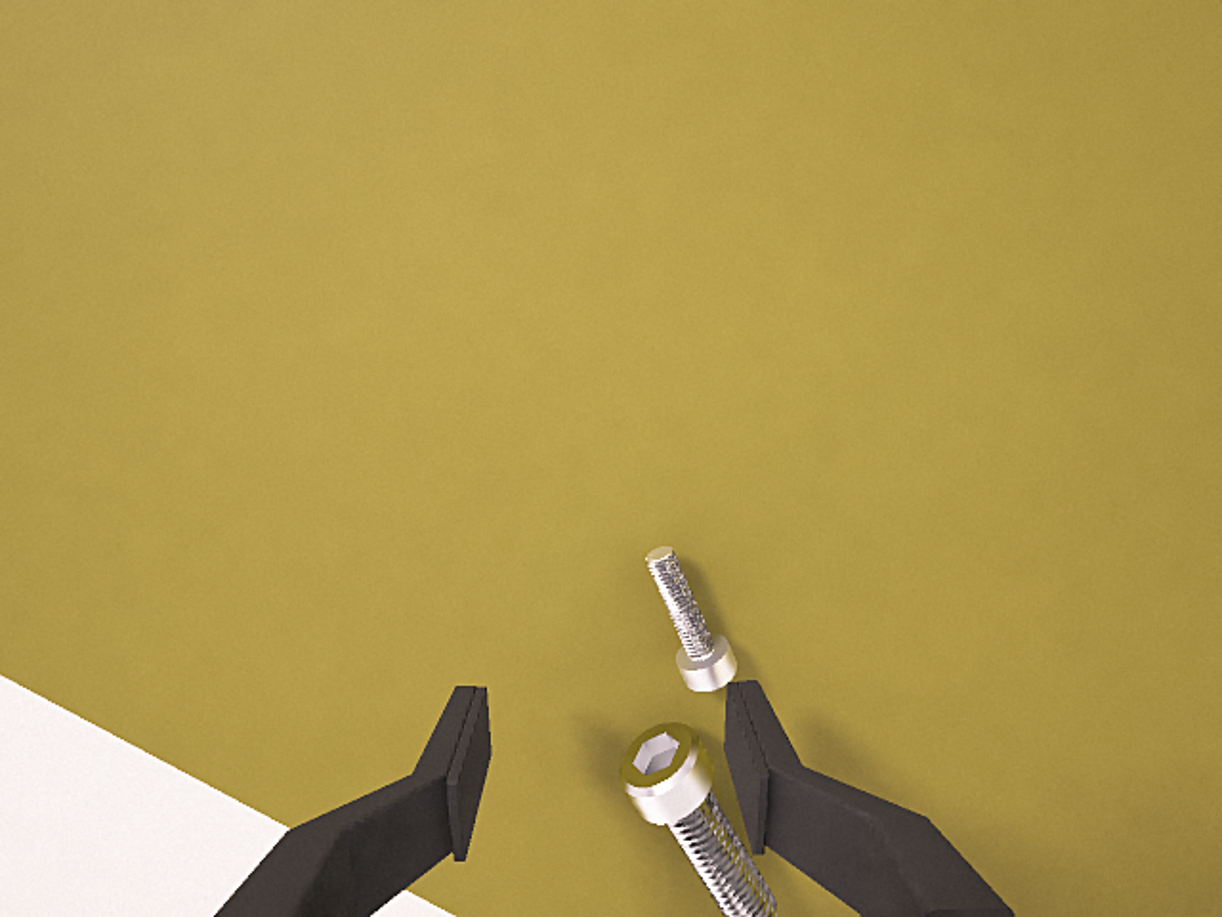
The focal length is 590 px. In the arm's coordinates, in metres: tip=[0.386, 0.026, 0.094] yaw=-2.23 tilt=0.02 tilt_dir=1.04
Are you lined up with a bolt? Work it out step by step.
Bolt: pixel (701, 650)
Where the gripper would land: (608, 654)
Offset right in the image ≈ 0.024 m
Offset up in the image ≈ 0.008 m
Image right, in the arm's axes = (cos(yaw), sin(yaw)) = (cos(-2.23), sin(-2.23)) = (-0.612, -0.790)
Image up, in the arm's axes = (-sin(yaw), cos(yaw)) = (0.790, -0.612)
Move = offset right × image right + offset up × image up = 0.024 × (-0.612, -0.790) + 0.008 × (0.790, -0.612) = (-0.008, -0.024) m
New position = tip + move = (0.386, 0.026) + (-0.008, -0.024) = (0.378, 0.002) m
Length of the move = √((-0.008)² + (-0.024)²) = 0.025 m
Lined up (within 0.02 m)? 0.025 ≥ 0.02, so no
